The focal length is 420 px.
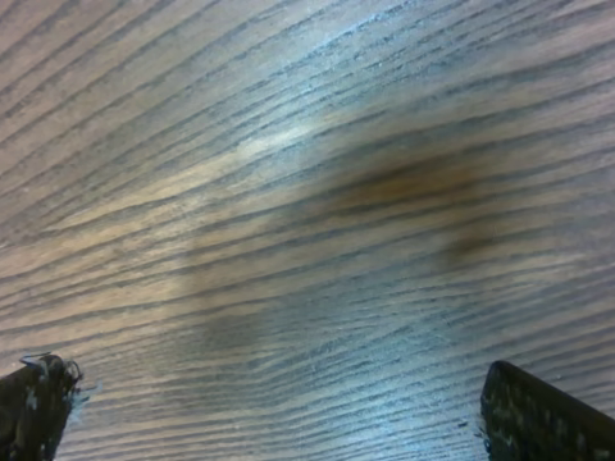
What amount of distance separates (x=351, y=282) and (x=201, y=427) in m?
0.087

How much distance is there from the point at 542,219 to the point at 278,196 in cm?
8.0

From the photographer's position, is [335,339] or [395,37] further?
[335,339]

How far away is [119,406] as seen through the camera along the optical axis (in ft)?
0.551

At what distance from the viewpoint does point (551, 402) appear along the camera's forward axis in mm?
75

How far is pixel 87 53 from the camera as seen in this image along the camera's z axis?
13.7cm

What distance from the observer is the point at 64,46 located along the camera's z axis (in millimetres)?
137

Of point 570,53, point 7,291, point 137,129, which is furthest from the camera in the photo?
point 7,291

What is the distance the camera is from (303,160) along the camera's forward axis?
0.133 meters

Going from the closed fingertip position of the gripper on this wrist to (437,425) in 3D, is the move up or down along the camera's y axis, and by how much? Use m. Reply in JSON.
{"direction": "down", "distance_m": 0.034}

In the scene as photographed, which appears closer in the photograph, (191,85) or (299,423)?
(191,85)

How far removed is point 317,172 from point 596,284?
0.090m

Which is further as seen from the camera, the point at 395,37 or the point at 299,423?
the point at 299,423

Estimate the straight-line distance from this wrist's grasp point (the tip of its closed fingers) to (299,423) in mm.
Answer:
72

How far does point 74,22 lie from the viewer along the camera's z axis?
135mm

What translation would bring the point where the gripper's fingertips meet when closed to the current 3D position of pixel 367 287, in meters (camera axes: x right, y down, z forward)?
(0.025, -0.015, 0.045)

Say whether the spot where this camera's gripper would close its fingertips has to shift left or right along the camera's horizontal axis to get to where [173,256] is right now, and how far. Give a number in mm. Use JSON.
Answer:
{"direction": "left", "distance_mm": 43}

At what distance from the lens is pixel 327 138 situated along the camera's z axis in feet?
0.429

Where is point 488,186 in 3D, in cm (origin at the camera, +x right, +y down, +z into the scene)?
(5.4, -1.3, 12.7)

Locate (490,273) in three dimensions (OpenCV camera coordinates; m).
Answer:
(0.057, 0.013, 0.132)

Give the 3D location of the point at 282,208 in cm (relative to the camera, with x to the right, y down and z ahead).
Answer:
(-0.8, -0.7, 13.8)

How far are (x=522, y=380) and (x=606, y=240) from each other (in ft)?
0.217

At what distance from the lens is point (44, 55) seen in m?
0.139

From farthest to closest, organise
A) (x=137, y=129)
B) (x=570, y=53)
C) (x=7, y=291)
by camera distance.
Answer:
(x=7, y=291), (x=137, y=129), (x=570, y=53)

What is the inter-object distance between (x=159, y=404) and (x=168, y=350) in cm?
2.5

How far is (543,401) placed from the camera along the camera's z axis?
7.7 cm

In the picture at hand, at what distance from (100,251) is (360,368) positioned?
10.5 cm
